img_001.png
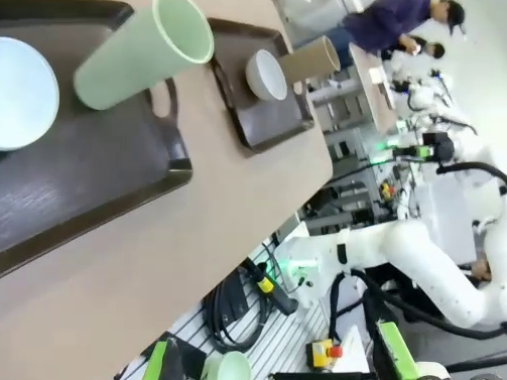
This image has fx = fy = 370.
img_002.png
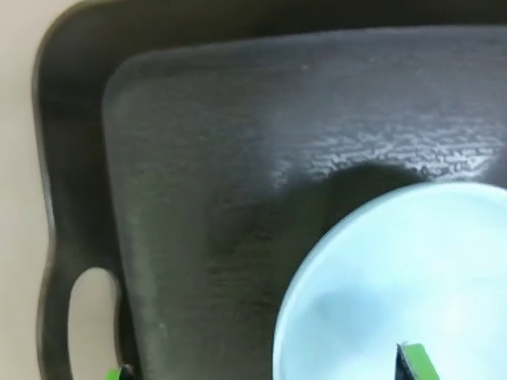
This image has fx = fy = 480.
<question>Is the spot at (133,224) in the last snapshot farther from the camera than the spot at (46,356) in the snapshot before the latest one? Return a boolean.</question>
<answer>False</answer>
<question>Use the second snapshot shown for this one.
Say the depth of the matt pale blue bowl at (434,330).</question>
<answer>19.1cm</answer>
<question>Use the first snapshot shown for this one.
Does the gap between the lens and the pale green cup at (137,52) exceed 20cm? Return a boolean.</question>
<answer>True</answer>
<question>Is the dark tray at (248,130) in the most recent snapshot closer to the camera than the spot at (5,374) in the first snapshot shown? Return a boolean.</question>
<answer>True</answer>
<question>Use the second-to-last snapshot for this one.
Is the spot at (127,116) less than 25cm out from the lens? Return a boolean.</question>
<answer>False</answer>
